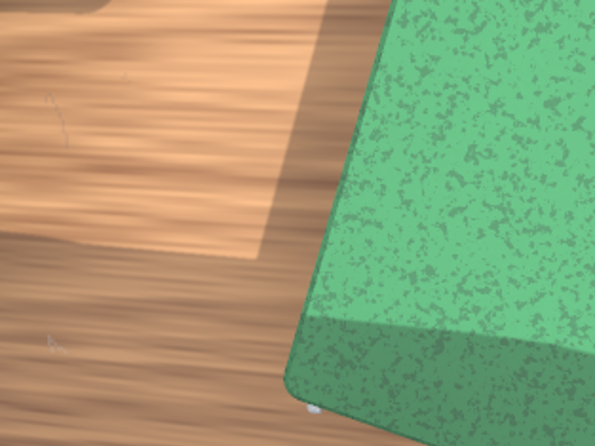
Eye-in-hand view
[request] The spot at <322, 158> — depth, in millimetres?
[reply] 150 mm.
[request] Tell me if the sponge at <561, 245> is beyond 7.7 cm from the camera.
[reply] Yes.
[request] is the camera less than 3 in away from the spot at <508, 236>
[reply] No.
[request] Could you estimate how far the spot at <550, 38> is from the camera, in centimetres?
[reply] 11.5 cm.
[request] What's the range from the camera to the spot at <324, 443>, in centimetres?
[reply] 15.8 cm.
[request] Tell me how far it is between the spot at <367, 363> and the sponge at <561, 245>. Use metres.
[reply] 0.034 m.
